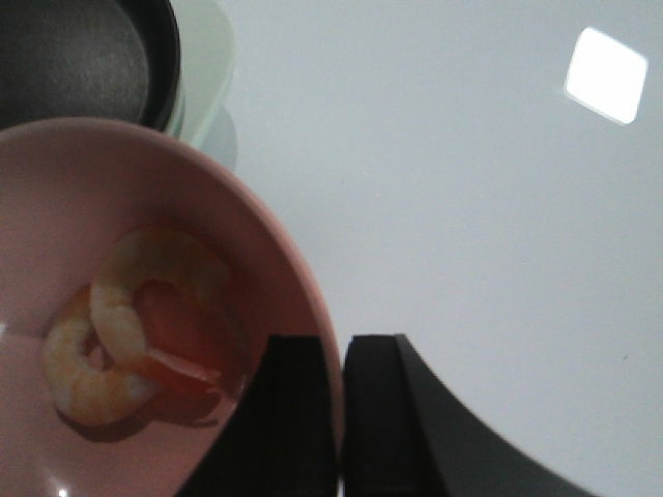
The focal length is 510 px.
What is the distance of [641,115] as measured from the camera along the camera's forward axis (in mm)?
438

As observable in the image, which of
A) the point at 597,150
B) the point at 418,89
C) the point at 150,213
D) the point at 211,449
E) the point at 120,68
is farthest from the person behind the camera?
the point at 597,150

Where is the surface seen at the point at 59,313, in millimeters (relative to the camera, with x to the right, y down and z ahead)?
(-83, 24, 160)

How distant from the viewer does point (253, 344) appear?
15.3 cm

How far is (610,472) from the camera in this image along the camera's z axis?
0.352m

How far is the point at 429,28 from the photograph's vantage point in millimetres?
402

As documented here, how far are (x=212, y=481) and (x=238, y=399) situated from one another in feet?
0.289

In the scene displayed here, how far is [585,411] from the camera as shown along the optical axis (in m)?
0.358

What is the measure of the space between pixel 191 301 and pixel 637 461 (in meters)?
0.357

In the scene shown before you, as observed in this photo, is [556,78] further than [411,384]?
Yes

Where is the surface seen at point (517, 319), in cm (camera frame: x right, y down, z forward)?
(13.3, 5.8, 36.1)

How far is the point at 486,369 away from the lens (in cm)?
34.6

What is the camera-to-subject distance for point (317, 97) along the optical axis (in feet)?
1.193

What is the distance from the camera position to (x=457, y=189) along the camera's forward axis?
37.5cm

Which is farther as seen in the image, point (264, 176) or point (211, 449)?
point (264, 176)

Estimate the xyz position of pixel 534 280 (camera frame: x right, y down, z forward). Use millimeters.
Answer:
(149, 32, 372)

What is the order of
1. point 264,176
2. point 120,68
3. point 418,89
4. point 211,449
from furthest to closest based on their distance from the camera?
point 418,89 > point 264,176 > point 120,68 > point 211,449

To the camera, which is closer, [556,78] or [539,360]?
[539,360]

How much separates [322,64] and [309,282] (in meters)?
0.283

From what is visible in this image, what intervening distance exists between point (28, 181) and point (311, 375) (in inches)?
3.64

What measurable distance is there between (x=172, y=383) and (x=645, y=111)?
45.3 centimetres

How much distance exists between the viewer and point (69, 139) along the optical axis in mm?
122

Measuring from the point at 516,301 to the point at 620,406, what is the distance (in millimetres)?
104
